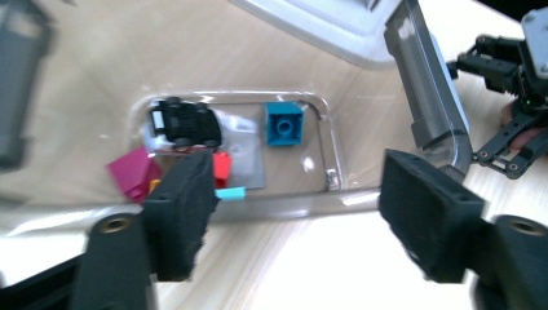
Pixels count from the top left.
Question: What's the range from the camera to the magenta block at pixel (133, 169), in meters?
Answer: 0.215 meters

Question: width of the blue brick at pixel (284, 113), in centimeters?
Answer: 3.2 centimeters

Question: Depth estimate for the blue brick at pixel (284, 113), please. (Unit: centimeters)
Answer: 24.8 centimeters

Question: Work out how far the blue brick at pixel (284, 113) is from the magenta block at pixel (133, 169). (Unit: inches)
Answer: 5.2 inches

